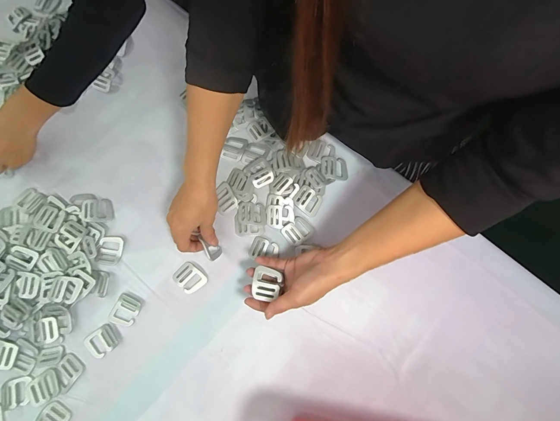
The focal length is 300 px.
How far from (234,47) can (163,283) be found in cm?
36.2

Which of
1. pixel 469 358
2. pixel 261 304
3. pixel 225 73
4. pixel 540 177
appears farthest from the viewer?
pixel 469 358

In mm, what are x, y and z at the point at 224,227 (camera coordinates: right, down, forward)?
(-92, 28, 496)

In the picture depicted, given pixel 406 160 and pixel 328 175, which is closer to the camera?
pixel 406 160

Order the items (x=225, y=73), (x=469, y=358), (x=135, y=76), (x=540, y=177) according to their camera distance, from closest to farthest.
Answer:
(x=540, y=177) → (x=225, y=73) → (x=469, y=358) → (x=135, y=76)

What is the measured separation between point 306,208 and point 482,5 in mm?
363

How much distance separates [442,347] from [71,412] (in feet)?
1.851

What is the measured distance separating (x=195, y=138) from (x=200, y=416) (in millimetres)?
401

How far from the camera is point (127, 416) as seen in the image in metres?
0.442

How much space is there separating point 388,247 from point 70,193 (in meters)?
0.517

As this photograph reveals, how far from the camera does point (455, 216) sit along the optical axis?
30.0 cm

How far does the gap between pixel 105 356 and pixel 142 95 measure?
0.448m

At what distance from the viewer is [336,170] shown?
20.32 inches

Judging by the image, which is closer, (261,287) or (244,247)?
(261,287)

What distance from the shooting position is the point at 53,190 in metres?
0.514

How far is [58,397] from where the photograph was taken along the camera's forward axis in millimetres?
443

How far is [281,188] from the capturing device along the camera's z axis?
1.638 ft

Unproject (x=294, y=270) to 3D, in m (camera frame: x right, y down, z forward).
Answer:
(0.021, 0.085, 0.425)

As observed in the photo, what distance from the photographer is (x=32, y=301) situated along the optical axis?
46.6cm

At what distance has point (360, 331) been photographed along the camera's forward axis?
1.525 ft

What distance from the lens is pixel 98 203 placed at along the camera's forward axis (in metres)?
0.503

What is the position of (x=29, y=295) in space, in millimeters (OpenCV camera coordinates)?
(-390, 132, 467)
